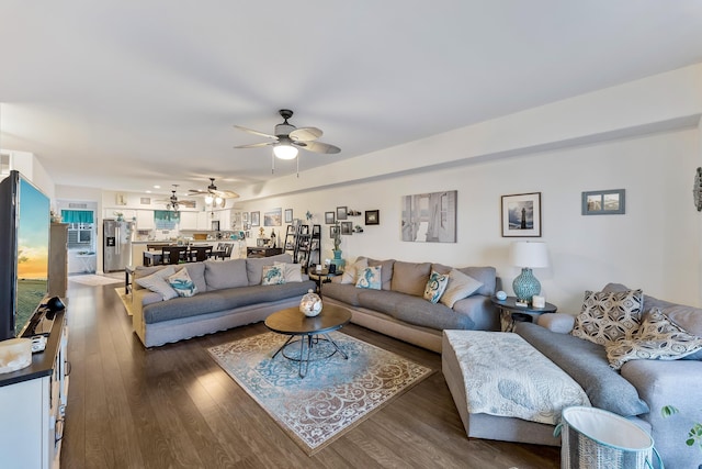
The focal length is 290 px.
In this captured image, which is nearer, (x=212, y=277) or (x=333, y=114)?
(x=333, y=114)

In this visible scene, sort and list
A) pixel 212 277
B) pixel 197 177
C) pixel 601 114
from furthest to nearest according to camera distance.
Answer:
pixel 197 177, pixel 212 277, pixel 601 114

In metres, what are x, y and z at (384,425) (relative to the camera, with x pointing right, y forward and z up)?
(0.25, 2.09, -1.40)

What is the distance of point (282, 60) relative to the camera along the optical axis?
2166 millimetres

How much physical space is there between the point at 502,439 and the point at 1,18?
4.12 meters

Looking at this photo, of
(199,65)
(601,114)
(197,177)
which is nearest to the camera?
(199,65)

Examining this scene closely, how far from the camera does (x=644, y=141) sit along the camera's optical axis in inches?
110

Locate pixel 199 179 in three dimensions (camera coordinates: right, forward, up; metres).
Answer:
(-3.67, 6.89, 1.33)

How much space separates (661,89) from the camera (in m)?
2.41

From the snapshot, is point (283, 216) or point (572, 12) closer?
point (572, 12)

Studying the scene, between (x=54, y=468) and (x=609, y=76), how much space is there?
15.5 ft

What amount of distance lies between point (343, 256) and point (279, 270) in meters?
1.53

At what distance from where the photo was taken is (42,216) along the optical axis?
2062mm

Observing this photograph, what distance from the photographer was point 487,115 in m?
3.24

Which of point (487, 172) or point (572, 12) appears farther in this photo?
point (487, 172)

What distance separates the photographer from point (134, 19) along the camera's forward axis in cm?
173

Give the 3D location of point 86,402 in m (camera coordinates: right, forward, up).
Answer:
(-2.18, 2.35, -1.38)

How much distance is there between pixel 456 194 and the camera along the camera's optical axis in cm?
416

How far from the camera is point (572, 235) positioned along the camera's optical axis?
320 cm

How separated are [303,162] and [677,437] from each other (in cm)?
531

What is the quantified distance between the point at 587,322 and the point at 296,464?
8.57 feet

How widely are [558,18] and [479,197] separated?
2.37 m

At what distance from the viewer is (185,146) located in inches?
169
